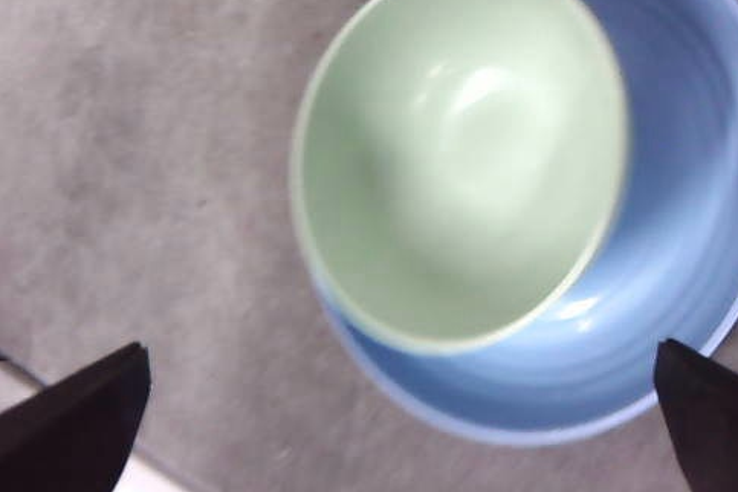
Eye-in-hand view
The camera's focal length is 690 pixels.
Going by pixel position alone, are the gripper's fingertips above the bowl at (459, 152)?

No

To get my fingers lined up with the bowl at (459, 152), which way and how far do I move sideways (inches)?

Right 1.0 in

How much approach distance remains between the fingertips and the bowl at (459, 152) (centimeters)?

Roughly 18.1 cm

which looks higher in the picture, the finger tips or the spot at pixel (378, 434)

The finger tips

